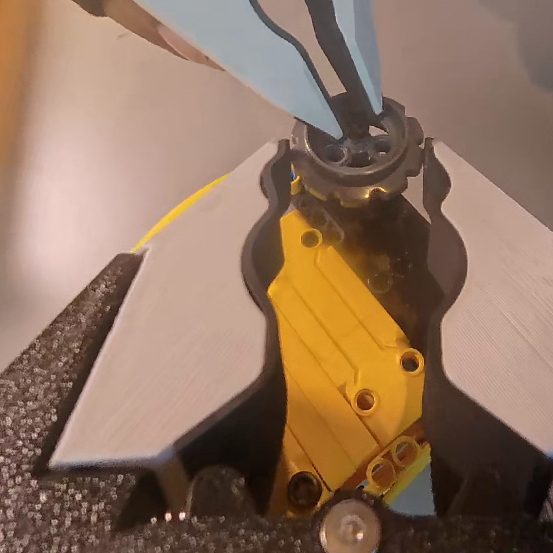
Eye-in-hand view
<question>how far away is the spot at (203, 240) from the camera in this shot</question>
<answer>Along the camera's viewing axis, the spot at (203, 240) is 10.1 centimetres out.</answer>
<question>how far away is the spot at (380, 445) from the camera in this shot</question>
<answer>Along the camera's viewing axis, the spot at (380, 445) is 14.1 centimetres out.</answer>
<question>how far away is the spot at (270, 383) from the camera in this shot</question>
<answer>Along the camera's viewing axis, the spot at (270, 383) is 7.6 centimetres out.</answer>
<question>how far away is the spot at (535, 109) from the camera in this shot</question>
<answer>Along the camera's viewing axis, the spot at (535, 109) is 27.2 centimetres out.</answer>
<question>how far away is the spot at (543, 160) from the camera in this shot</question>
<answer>Along the camera's viewing axis, the spot at (543, 160) is 26.2 centimetres out.</answer>
